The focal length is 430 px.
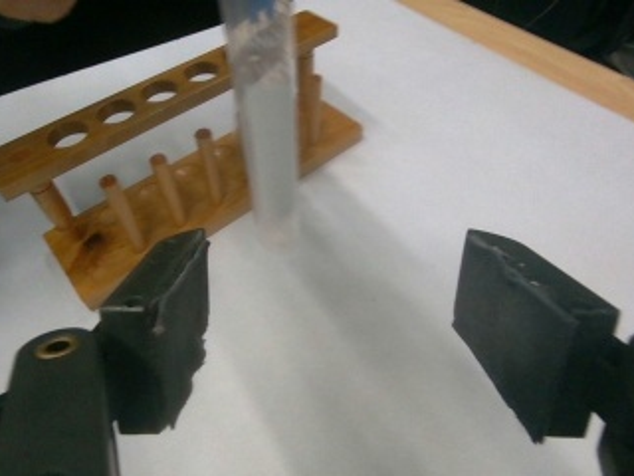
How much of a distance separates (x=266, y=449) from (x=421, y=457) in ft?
0.246

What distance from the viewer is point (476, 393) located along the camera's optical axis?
9.04 inches

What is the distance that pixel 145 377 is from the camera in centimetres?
6.9

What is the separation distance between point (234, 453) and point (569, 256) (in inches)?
9.30

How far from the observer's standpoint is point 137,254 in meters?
0.267

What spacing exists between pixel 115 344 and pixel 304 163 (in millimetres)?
266

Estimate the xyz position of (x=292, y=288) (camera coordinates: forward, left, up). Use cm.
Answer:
(26.9, 1.6, -3.2)

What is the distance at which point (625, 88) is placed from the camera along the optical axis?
438 mm

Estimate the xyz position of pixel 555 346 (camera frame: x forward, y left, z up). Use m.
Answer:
(0.072, -0.039, -0.018)

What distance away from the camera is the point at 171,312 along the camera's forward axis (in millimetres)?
73

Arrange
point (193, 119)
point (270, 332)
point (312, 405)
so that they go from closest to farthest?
point (312, 405)
point (270, 332)
point (193, 119)

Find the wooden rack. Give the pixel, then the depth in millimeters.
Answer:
[169, 193], 256 millimeters

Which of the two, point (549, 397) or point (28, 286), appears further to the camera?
point (28, 286)

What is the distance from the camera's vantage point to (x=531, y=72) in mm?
422

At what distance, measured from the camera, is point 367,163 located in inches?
13.41

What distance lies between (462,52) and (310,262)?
30.4 cm

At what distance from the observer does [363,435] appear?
8.49 inches

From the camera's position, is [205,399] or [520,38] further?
[520,38]
